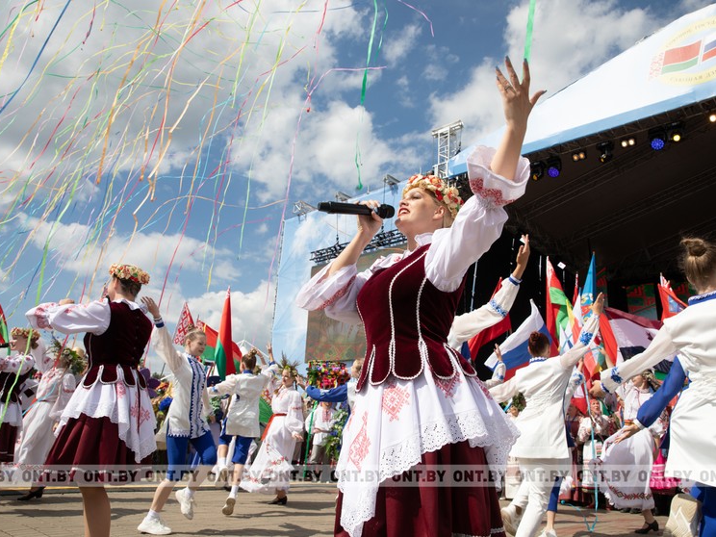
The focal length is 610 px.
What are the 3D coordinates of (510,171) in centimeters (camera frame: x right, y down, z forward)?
(47, -30, 188)

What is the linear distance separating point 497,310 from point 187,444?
3655 mm

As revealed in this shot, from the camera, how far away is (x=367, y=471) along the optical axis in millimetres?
1919

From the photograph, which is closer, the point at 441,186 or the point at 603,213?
the point at 441,186

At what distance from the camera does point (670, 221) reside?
53.3ft

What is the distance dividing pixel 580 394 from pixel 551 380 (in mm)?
4127

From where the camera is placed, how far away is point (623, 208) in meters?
16.1

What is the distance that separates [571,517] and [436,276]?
6499 millimetres

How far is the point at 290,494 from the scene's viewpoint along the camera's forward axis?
9685mm

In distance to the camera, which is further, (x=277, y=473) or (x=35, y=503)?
(x=277, y=473)

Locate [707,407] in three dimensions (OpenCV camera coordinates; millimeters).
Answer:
(1621, 644, 2801)

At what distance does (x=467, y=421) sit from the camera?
1.92 meters

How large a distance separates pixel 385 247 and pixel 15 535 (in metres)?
14.7

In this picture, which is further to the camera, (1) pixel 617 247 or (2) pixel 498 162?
(1) pixel 617 247

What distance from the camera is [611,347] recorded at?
9894mm

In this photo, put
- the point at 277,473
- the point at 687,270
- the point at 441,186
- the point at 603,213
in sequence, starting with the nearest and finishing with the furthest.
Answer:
the point at 441,186, the point at 687,270, the point at 277,473, the point at 603,213

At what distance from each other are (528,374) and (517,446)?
604 millimetres

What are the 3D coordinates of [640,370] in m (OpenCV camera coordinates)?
(1.55, 0.56, 3.33)

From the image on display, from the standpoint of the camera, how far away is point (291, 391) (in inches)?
367

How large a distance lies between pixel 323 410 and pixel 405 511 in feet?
36.8

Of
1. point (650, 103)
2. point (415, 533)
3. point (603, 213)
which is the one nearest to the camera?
point (415, 533)

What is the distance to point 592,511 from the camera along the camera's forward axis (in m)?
8.07

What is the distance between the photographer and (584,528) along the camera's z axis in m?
6.10
